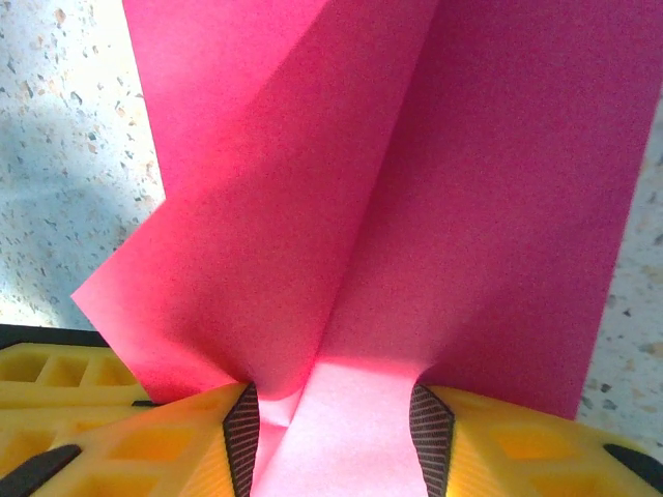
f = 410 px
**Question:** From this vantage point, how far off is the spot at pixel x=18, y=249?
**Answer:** 15.6 centimetres.

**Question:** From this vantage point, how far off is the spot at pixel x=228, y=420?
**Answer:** 7.2 centimetres.

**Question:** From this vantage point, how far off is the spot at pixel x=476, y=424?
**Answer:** 6.9 centimetres.

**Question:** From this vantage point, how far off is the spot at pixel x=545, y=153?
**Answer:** 6.4 centimetres.

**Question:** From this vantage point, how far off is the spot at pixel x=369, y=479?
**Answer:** 10.8 centimetres.

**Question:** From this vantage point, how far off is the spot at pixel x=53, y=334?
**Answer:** 11.4 centimetres.

